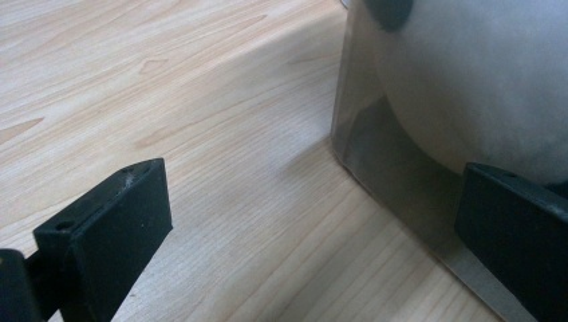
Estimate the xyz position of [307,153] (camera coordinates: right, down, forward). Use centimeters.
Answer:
(1.5, -0.4, 17.1)

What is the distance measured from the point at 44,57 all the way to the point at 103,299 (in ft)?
0.70

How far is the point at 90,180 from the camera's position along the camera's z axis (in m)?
0.15

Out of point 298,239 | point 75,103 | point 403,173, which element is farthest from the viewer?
point 75,103

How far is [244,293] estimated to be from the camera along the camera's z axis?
0.427 feet

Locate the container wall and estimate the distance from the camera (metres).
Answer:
(375, 154), 0.129 metres

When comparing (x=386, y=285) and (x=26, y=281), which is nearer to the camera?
(x=26, y=281)

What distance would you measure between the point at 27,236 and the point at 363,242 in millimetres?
162

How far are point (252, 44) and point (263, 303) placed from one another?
17.7 centimetres

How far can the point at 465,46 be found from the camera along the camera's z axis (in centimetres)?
7.0

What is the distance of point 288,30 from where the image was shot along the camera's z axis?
0.760 ft

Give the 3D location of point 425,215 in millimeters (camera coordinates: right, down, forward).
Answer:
(61, 23, 123)

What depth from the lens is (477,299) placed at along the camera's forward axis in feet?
0.44

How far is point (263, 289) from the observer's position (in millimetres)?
131

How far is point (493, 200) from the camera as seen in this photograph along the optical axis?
0.244 ft

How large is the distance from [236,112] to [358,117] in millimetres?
88

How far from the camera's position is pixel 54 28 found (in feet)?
0.71

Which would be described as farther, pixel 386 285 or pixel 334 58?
pixel 334 58
